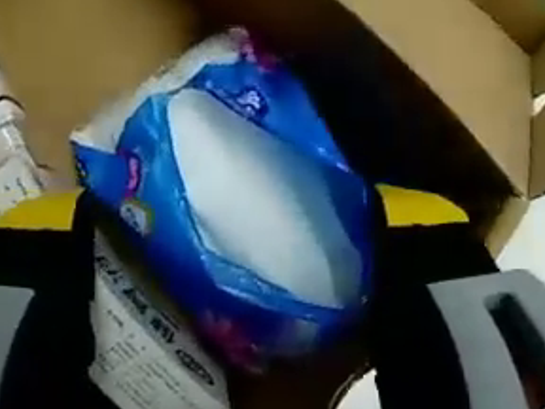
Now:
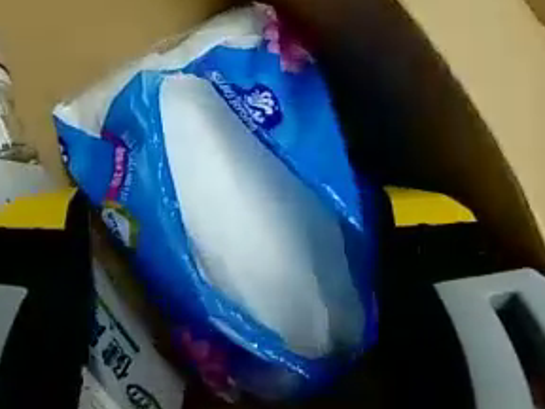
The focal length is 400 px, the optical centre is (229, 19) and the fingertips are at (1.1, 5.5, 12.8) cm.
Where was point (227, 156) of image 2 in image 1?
[224, 141]
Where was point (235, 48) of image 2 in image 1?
[221, 64]
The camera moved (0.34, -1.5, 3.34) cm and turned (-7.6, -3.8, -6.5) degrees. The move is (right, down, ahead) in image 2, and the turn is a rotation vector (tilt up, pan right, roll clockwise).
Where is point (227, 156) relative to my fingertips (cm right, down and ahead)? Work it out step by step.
Same point in image 1: (224, 141)
Lens distortion: small
Without the rotation = (224, 141) rotated by (7.6, 3.8, 6.5) degrees = (240, 85)
Parallax in y = 85 - 156 = -71 px
Pixels from centre = 85 - 19 = 66 px
Depth = (focal length × move down - pixels from centre × move ahead) / parallax = (400 × (-1.5) - 66 × 3.34) / (-71) = (-600 - 220.44) / (-71) = -820.44 / (-71) = 11.6 cm
Right of the camera ≈ -0.1 cm
Down from the camera ≈ 4.1 cm
Offset = (right, down, depth) - fingertips = (-0.1, 4.1, 11.6) - (1.1, 5.5, 12.8) = (-1.2, -1.4, -1.2) cm
If I closed now, would that point be between the fingertips? maybe
